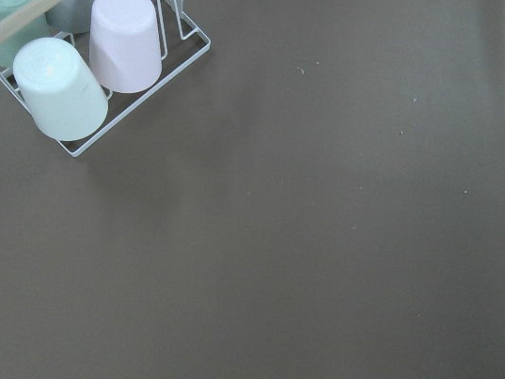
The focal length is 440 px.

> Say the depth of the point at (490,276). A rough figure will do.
23 inches
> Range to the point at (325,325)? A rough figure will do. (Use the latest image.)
21 inches
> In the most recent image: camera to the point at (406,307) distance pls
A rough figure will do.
22 inches
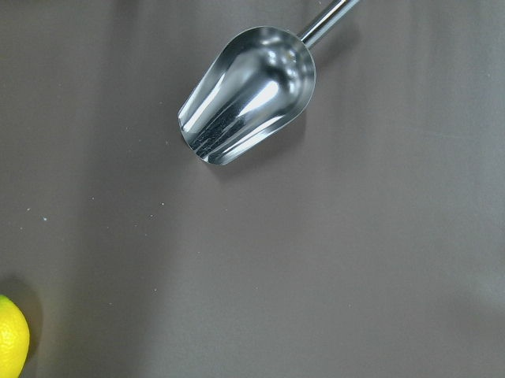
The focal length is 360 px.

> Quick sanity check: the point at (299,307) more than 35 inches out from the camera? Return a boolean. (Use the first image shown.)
false
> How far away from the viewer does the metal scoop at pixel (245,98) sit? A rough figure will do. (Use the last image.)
14 inches
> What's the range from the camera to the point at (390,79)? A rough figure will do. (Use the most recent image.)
15 inches
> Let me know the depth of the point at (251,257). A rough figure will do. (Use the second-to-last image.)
21 inches
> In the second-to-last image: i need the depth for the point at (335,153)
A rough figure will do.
23 inches
